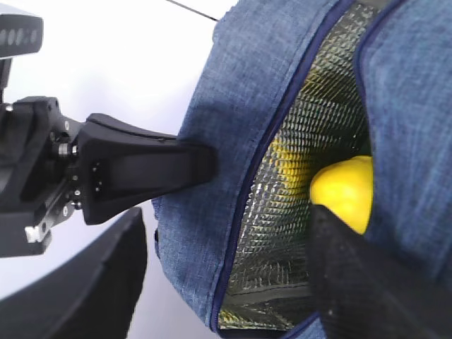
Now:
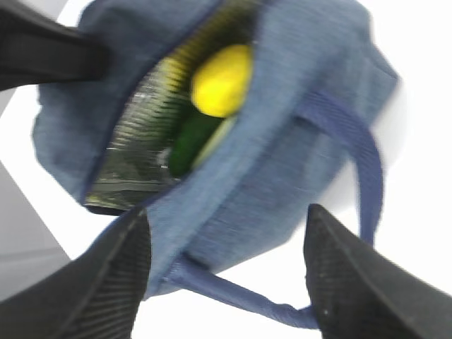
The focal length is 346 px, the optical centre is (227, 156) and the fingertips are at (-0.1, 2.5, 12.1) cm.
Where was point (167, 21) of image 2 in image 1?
[258, 103]
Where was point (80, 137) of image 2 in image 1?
[202, 247]
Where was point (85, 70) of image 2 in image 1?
[192, 174]
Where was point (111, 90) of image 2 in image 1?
[226, 189]
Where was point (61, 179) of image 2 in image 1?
[189, 299]
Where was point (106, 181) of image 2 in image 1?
[248, 290]
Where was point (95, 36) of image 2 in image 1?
[193, 138]
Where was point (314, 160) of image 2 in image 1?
out of view
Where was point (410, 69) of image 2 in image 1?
out of view
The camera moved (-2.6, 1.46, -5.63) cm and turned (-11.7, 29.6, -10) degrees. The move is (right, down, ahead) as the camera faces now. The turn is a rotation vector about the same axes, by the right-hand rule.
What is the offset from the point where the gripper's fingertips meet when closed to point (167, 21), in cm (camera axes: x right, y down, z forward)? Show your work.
Same point in image 1: (258, 103)
Lens distortion: small
Without the rotation = (258, 103) rotated by (11.7, -29.6, 10) degrees = (84, 8)
Parallax in x = 84 - 167 = -83 px
Pixels from centre = 84 - 227 = -143 px
Depth = (focal length * move right - pixels from centre * move ahead) / parallax = (346 * (-2.6) - (-143) * (-5.63)) / (-83) = (-899.6 - 805.09) / (-83) = -1704.69 / (-83) = 20.5 cm
Right of the camera = (x - centre x) * depth / focal length = (167 - 227) * 20.5 / 346 = -3.6 cm
Down from the camera = (y - centre y) * depth / focal length = (21 - 156) * 20.5 / 346 = -8.0 cm
From the fingertips = (right, down, depth) - fingertips = (-3.6, -8.0, 20.5) - (-0.1, 2.5, 12.1) = (-3.5, -10.5, 8.4) cm
Between the fingers? no
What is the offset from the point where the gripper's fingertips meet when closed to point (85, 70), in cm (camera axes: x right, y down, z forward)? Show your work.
Same point in image 1: (192, 174)
Lens distortion: small
Without the rotation = (192, 174) rotated by (11.7, -29.6, 10) degrees = (-17, 71)
Parallax in x = -17 - 85 = -102 px
Pixels from centre = -17 - 227 = -244 px
Depth = (focal length * move right - pixels from centre * move ahead) / parallax = (346 * (-2.6) - (-244) * (-5.63)) / (-102) = (-899.6 - 1373.72) / (-102) = -2273.32 / (-102) = 22.3 cm
Right of the camera = (x - centre x) * depth / focal length = (85 - 227) * 22.3 / 346 = -9.2 cm
Down from the camera = (y - centre y) * depth / focal length = (70 - 156) * 22.3 / 346 = -5.5 cm
From the fingertips = (right, down, depth) - fingertips = (-9.2, -5.5, 22.3) - (-0.1, 2.5, 12.1) = (-9.1, -8.0, 10.2) cm
Between the fingers? no
